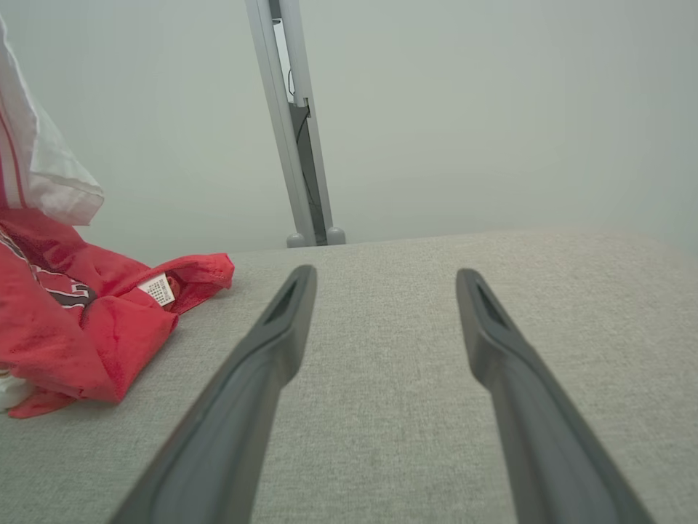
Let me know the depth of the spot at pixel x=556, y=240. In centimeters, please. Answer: 36.7
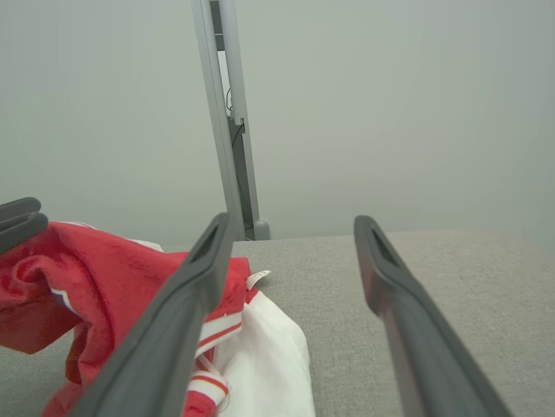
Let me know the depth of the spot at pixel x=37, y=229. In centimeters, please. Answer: 15.6
